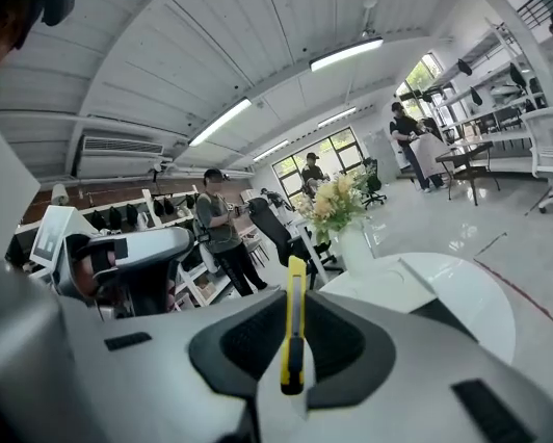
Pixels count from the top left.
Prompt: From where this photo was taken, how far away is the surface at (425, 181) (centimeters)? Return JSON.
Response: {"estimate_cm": 211.6}

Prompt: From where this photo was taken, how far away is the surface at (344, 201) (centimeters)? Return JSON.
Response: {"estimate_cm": 29.5}

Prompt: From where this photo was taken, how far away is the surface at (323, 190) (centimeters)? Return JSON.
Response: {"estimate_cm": 30.9}

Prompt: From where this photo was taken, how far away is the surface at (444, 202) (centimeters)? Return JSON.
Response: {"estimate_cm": 151.4}

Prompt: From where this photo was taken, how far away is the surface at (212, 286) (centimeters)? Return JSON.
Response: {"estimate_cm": 235.0}

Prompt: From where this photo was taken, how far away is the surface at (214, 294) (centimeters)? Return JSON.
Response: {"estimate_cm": 228.3}

